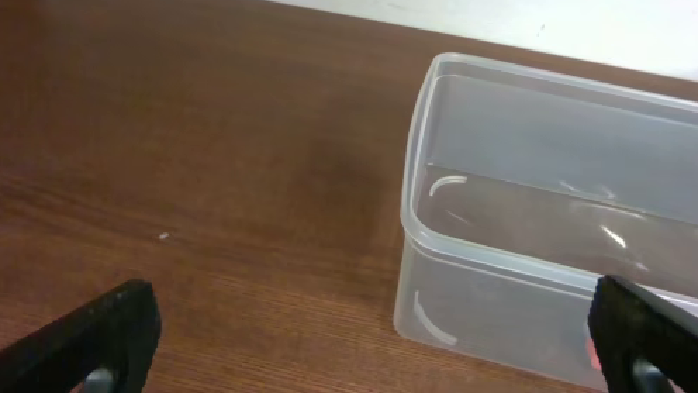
Sideways, where's the container seen at (603, 97) compared to the fingertips?
A) right by 163 millimeters
B) left by 163 millimeters
-> A) right by 163 millimeters
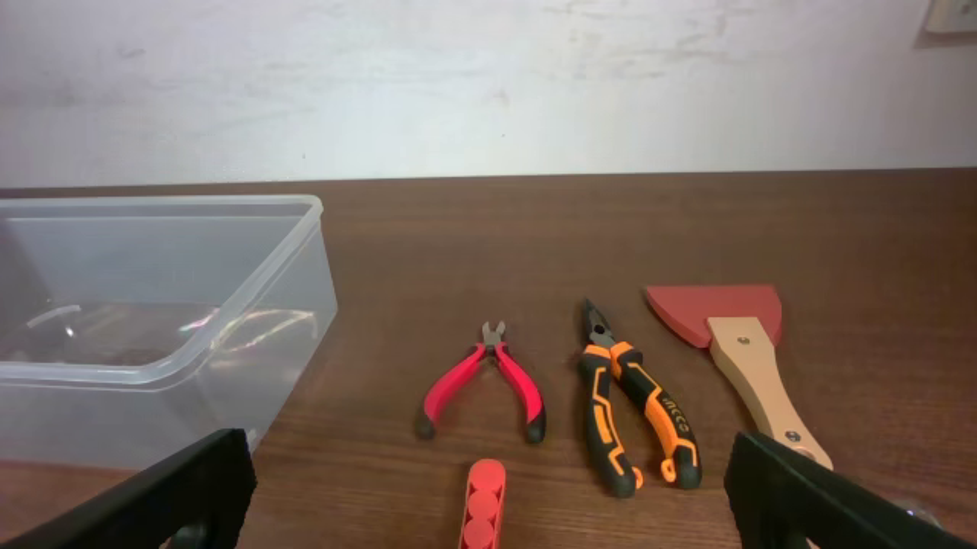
Sideways, where's the red blade seen at (684, 307) compared to the fingertips?
A) right by 147 millimeters
B) left by 147 millimeters
-> A) right by 147 millimeters
